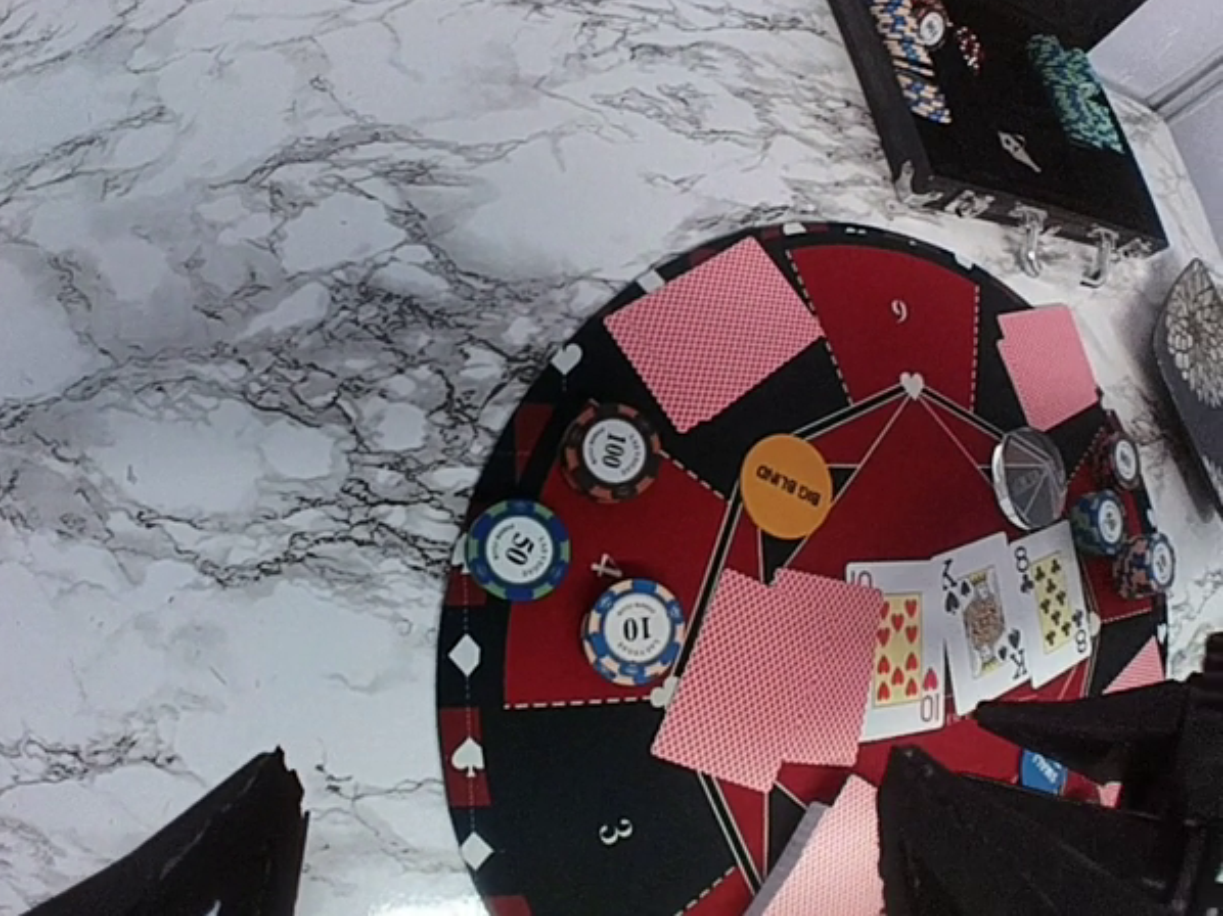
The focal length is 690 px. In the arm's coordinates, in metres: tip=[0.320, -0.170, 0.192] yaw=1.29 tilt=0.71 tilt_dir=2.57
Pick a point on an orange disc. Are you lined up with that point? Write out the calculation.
Orange disc: pixel (784, 471)
Where the gripper would land if it went straight down: (482, 680)
Error right in the picture ≈ 0.138 m
Error up in the picture ≈ 0.090 m
Picture right, in the arm's axes = (cos(yaw), sin(yaw)) = (cos(1.29), sin(1.29)) = (0.277, 0.961)
Picture up, in the arm's axes = (-sin(yaw), cos(yaw)) = (-0.961, 0.277)
Move = error right · picture right + error up · picture up = 0.138 · (0.277, 0.961) + 0.090 · (-0.961, 0.277) = (-0.048, 0.158) m
New position = tip + move = (0.320, -0.170) + (-0.048, 0.158) = (0.272, -0.012) m
Length of the move = √((-0.048)² + 0.158²) = 0.165 m
Lined up (within 0.02 m)? 0.165 ≥ 0.02, so no
